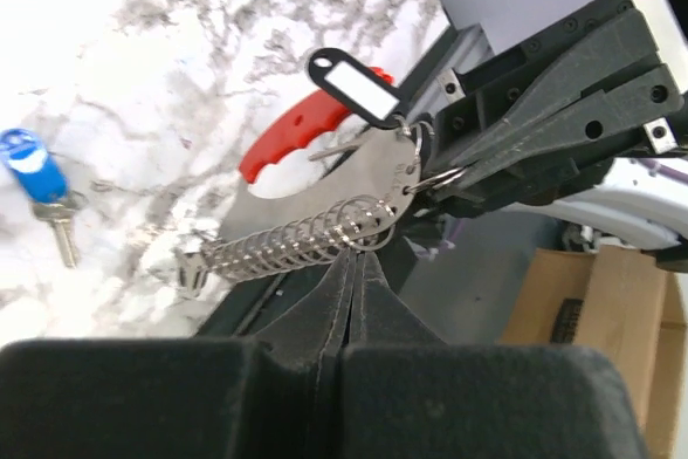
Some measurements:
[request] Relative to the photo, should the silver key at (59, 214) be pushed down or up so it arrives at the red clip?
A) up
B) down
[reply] A
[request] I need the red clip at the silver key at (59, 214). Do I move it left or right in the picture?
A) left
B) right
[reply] A
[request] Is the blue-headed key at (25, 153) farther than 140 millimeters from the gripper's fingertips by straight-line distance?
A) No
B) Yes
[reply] B
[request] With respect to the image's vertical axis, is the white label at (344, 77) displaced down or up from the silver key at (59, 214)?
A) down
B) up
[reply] B
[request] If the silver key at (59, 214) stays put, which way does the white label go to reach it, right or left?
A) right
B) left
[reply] B
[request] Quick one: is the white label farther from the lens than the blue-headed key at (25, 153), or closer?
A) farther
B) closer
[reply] B
